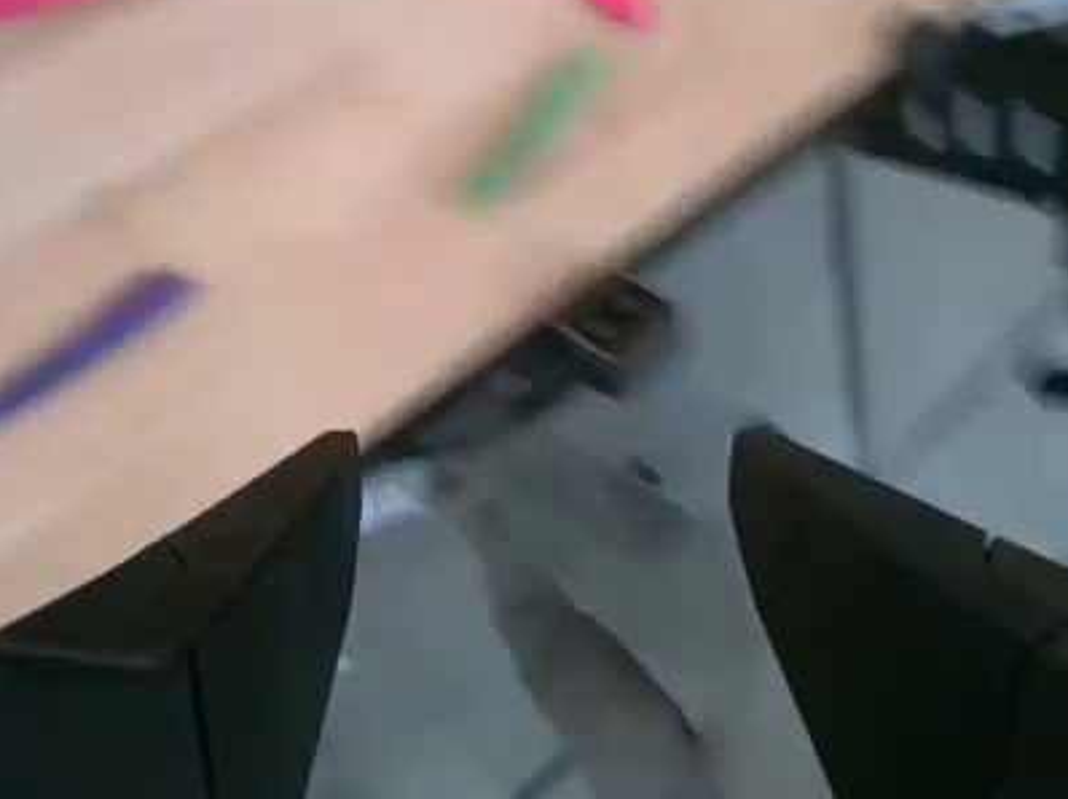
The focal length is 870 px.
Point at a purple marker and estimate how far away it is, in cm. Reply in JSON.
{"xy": [140, 306], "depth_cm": 30.5}
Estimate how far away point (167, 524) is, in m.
0.349
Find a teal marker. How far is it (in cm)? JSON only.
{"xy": [570, 87], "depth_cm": 37.0}
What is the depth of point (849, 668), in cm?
7.9
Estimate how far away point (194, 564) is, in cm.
6.9
